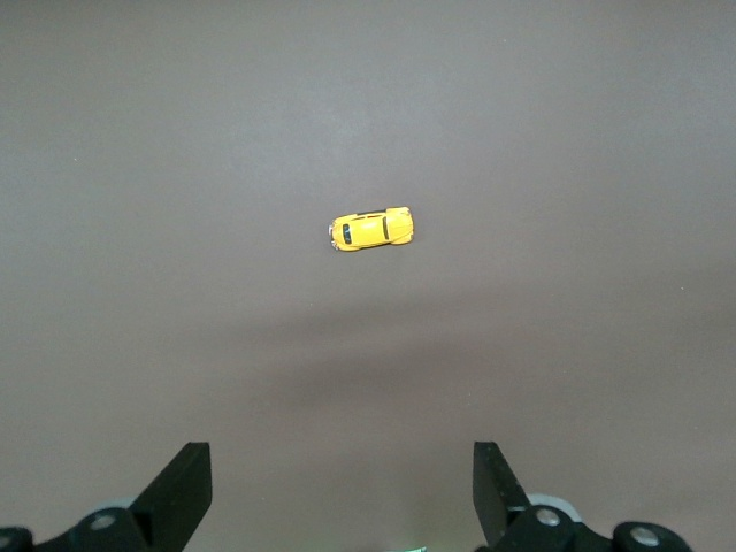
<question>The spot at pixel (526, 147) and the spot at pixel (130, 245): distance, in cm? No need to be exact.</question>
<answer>My estimate is 54 centimetres.</answer>
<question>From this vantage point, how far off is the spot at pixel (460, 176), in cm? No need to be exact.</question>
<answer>Estimated at 59 centimetres.</answer>
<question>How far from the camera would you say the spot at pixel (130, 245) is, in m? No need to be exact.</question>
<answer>0.59 metres or so.</answer>
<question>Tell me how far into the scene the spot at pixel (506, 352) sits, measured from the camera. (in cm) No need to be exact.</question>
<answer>Close to 64 centimetres.</answer>
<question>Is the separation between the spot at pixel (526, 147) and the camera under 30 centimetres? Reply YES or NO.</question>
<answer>NO</answer>
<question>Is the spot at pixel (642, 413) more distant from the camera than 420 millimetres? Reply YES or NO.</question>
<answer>YES</answer>
